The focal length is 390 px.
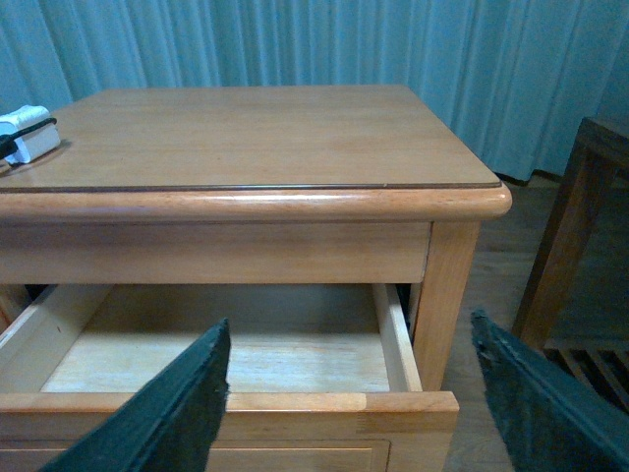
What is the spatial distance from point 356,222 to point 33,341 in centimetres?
31.8

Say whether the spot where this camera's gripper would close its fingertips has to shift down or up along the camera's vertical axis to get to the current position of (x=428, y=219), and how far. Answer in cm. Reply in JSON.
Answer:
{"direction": "up", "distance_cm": 3.8}

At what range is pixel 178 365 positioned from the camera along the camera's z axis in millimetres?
79

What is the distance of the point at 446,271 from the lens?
0.319 metres

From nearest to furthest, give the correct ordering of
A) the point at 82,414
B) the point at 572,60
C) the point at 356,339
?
the point at 82,414 < the point at 356,339 < the point at 572,60

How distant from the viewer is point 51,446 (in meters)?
0.257

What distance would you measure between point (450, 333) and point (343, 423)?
162mm

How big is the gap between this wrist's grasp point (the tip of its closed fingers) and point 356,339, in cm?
33.1

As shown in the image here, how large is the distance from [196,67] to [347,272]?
0.985 meters

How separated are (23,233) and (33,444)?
15.2 centimetres

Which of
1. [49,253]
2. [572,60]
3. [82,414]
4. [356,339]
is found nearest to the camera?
[82,414]

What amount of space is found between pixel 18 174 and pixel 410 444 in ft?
1.174

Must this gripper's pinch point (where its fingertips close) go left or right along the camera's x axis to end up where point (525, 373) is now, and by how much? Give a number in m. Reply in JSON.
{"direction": "right", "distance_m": 0.034}

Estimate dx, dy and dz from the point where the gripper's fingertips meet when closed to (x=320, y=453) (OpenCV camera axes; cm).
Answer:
(-0.4, 11.5, 15.1)

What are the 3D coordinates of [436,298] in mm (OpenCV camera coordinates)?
(104, 49, 334)

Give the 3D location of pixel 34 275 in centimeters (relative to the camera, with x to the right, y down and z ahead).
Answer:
(-23.4, 2.9, 32.4)

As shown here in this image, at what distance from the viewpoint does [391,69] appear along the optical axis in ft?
3.559

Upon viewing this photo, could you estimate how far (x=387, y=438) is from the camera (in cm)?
24.4

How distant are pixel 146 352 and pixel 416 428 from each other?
296 millimetres

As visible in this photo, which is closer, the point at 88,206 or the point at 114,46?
the point at 88,206

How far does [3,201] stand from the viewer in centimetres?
28.0

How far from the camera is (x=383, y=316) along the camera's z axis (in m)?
0.399

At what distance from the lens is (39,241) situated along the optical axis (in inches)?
11.93

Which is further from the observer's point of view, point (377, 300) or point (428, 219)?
point (377, 300)

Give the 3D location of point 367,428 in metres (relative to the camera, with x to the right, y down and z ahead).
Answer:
(0.032, 0.115, 0.239)

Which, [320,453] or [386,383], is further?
[386,383]

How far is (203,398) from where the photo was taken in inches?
3.28
